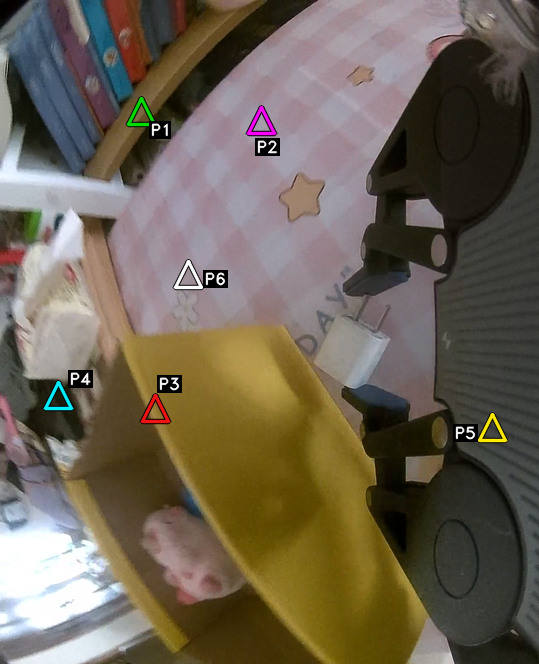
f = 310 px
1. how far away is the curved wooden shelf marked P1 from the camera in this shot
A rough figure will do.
10 inches
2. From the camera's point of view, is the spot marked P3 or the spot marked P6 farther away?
The spot marked P6
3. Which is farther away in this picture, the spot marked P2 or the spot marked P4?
The spot marked P4
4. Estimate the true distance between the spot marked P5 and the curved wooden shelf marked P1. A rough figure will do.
15 inches
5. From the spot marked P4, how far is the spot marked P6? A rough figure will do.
16 inches
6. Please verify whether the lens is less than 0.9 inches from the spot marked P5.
Nope
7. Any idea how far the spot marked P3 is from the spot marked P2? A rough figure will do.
9 inches
